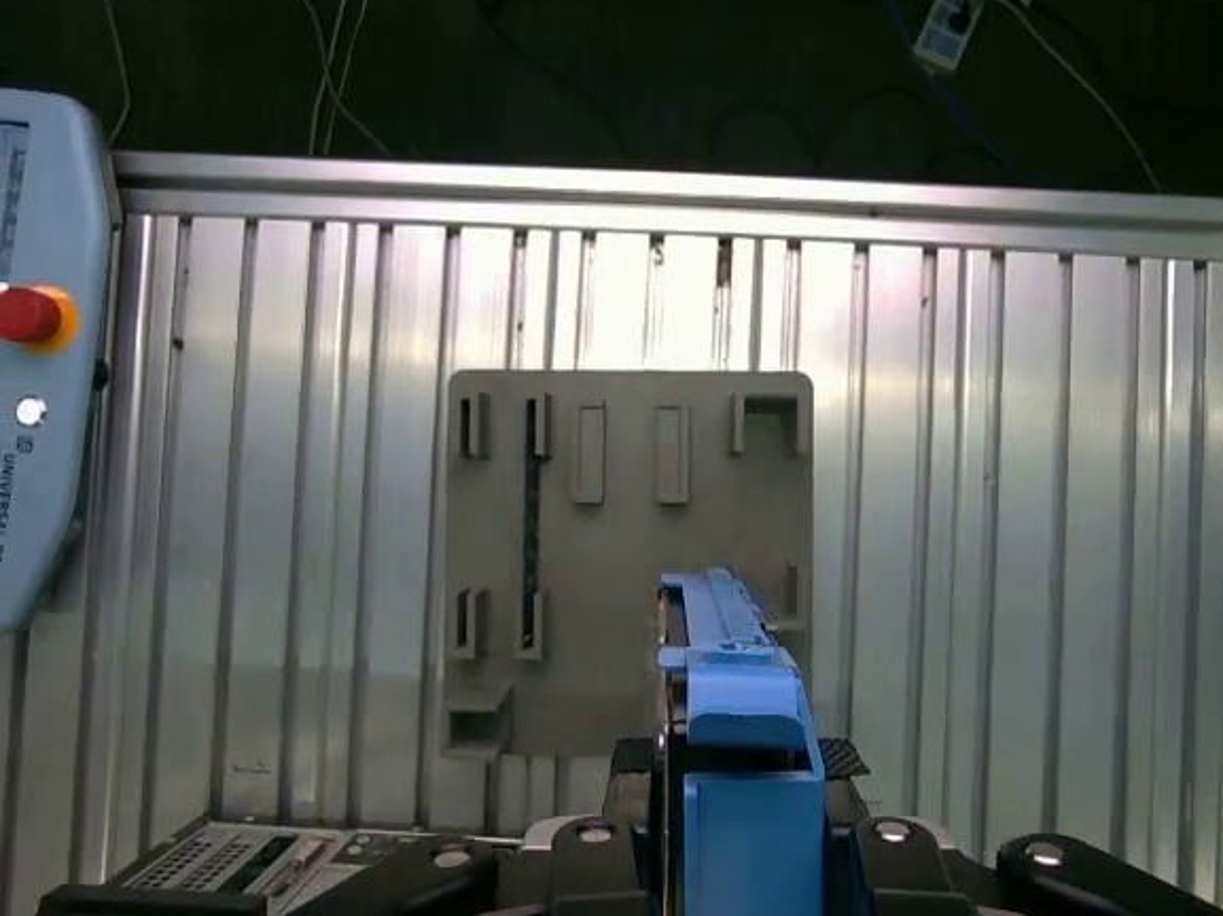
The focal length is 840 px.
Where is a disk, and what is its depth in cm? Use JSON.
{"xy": [732, 730], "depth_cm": 12.6}
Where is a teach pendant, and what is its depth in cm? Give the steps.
Position in the image: (30, 359)
Edges: (57, 96), (57, 560)
Size in pixels = 560 - 96 = 464 px
True size ~ 25.3 cm
Depth = focal length * true size / size in pixels = 840 * 25.3 / 464 = 45.8 cm
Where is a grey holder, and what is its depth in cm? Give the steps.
Position in the image: (624, 550)
Edges: (444, 564), (810, 568)
Size in pixels = sqrt((810 - 444)**2 + (568 - 564)**2) = 366 px
True size ~ 20.5 cm
Depth = focal length * true size / size in pixels = 840 * 20.5 / 366 = 47.0 cm
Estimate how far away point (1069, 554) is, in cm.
48.3
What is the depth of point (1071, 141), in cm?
133.5
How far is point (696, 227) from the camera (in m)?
0.491
